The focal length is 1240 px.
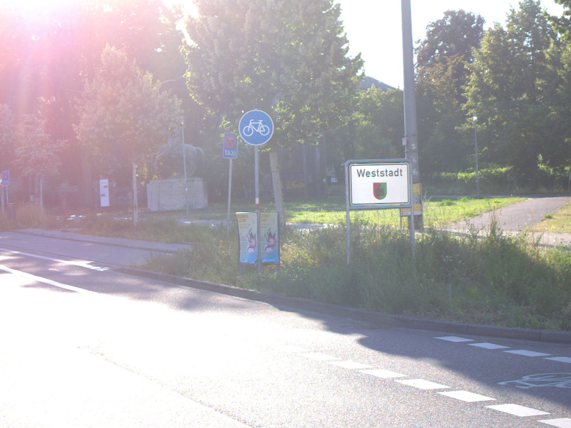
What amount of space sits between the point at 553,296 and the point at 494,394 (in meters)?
5.14

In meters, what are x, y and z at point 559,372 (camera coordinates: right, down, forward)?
(2.40, 1.39, 10.92)

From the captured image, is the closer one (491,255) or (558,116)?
(491,255)

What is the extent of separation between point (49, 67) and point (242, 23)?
1831 inches

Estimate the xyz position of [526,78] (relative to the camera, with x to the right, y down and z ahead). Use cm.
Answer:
(1509, -845, 7780)

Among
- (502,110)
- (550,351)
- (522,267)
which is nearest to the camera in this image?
(550,351)

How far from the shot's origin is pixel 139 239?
39.9m

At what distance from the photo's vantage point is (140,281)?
940 inches

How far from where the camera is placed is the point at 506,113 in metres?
78.9

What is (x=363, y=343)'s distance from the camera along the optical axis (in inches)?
527

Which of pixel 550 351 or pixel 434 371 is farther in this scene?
pixel 550 351

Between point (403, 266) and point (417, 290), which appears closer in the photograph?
point (417, 290)

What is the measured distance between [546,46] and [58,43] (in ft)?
101

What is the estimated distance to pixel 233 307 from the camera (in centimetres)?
1797

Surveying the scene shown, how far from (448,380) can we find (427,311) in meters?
4.80

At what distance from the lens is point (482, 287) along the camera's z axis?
1801cm

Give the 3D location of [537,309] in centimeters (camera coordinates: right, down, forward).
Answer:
(311, 117, 1534)

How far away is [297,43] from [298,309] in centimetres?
1187

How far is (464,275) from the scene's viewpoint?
60.3 feet

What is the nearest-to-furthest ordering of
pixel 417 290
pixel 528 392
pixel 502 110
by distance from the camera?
pixel 528 392 < pixel 417 290 < pixel 502 110

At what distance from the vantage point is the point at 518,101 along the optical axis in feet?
258

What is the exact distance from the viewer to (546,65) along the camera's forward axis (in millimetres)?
79344

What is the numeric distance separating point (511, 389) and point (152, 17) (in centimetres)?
6712
